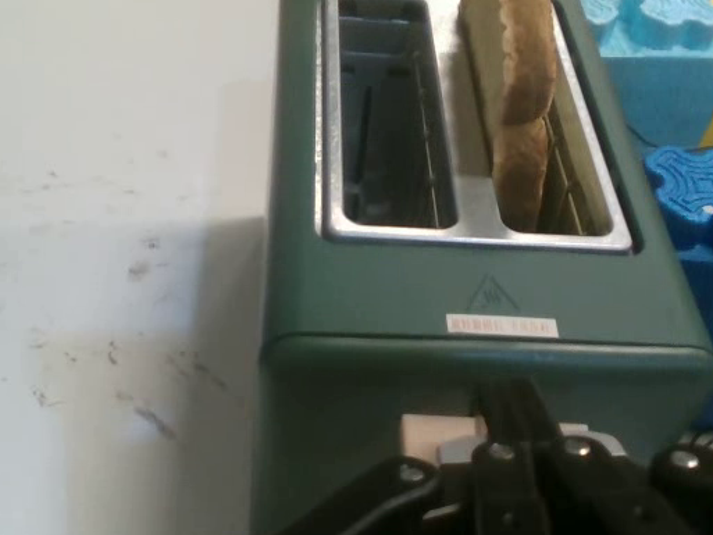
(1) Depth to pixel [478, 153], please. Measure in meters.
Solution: 0.275
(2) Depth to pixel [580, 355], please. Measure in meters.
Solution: 0.224
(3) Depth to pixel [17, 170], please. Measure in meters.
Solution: 0.471
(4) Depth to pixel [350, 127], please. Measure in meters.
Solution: 0.372
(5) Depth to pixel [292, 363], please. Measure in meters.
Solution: 0.218
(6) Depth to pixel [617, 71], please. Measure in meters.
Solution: 1.073
